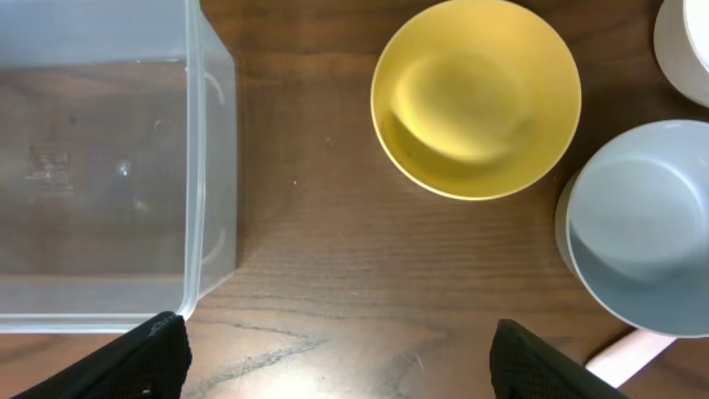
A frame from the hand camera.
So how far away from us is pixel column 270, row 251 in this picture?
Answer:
11.5 inches
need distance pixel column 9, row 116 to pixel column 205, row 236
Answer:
8.0 inches
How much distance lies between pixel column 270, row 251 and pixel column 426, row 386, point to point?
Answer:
5.5 inches
